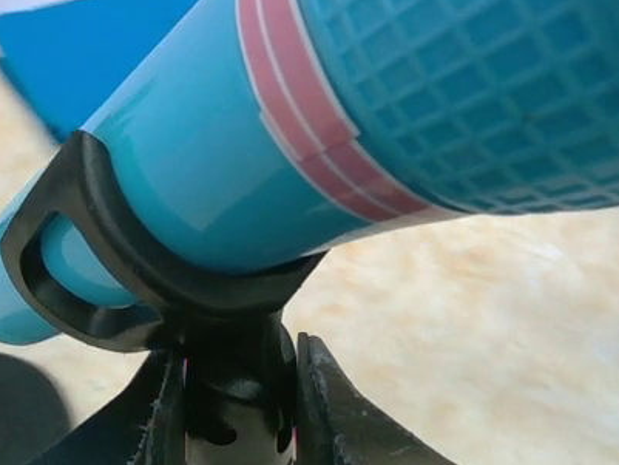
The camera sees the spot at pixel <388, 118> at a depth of 6.4 centimeters.
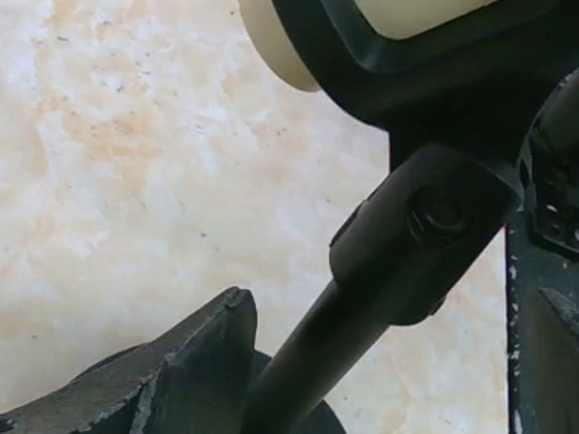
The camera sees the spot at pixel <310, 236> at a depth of 31.9 centimeters.
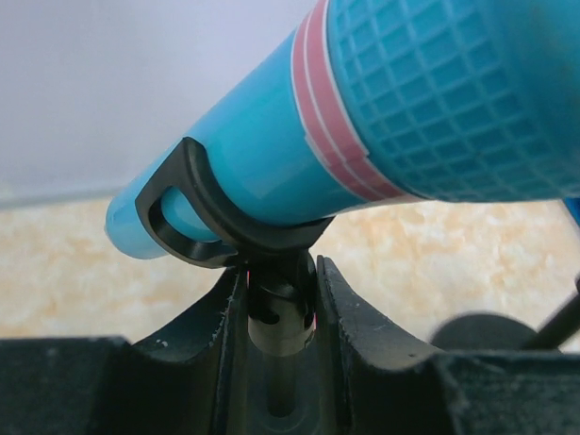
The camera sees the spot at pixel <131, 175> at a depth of 45.8 centimeters.
